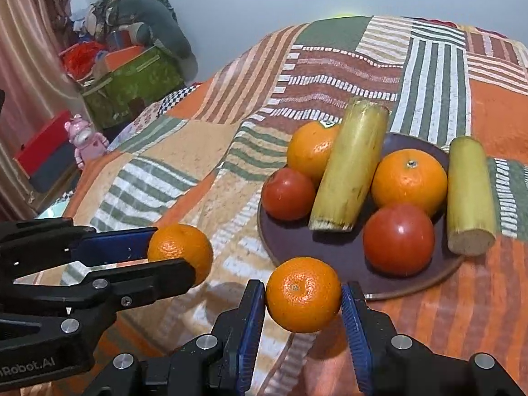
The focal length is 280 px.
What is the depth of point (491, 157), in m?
0.25
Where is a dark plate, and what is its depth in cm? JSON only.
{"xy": [287, 241], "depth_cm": 22.9}
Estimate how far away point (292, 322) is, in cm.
11.1
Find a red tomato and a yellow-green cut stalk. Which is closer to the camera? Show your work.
Red tomato: at (398, 237), depth ≈ 16.6 cm
Yellow-green cut stalk: at (345, 184), depth ≈ 20.3 cm
Depths: 16.6 < 20.3
Closer to the camera: red tomato
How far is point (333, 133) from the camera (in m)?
0.24
